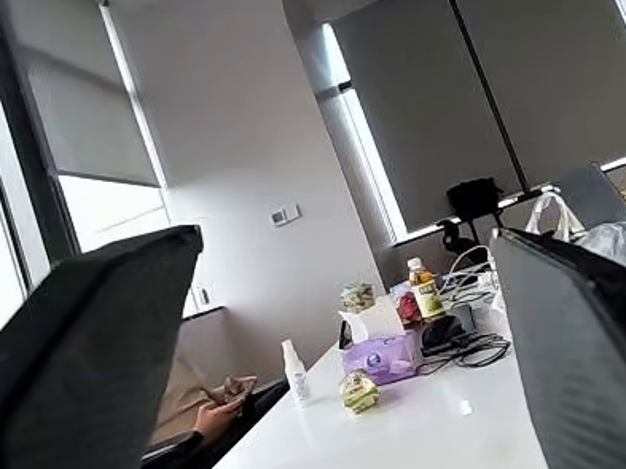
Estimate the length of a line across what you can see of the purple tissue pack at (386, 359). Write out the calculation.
True span: about 12.0 cm
Opposite edges: (345, 368), (412, 355)
Apparent span = sqrt((412 - 345)^2 + (368 - 355)^2) = 68 px
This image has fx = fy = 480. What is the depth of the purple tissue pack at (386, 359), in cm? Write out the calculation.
Distance = focal length * true span / apparent span = 480 * 12.0 / 68 = 84.7 cm
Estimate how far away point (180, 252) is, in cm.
9.1
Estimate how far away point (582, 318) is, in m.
0.065
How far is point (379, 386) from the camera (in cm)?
83.5
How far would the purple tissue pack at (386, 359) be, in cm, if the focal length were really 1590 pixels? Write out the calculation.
Distance = focal length * true span / apparent span = 1590 * 12.0 / 68 = 280.6 cm
